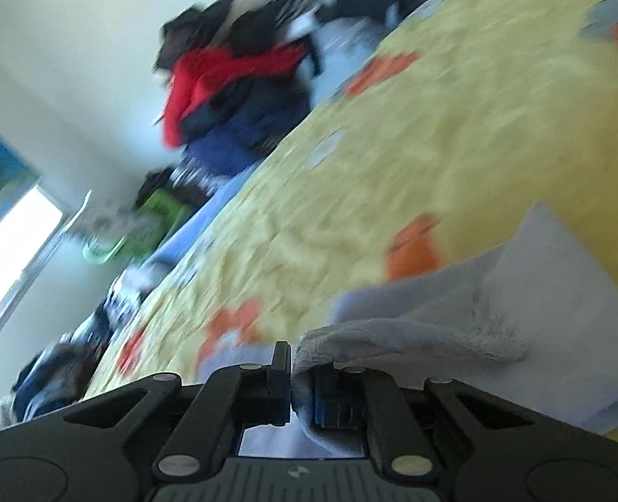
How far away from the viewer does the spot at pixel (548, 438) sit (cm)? 6 centimeters or so.
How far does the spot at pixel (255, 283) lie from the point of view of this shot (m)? Approximately 0.36 meters.
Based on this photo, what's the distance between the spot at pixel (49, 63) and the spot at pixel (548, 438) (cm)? It comes to 307 centimeters.
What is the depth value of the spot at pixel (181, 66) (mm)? I'd say 1315 millimeters.
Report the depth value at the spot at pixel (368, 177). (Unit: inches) It's roughly 13 inches from the lens.
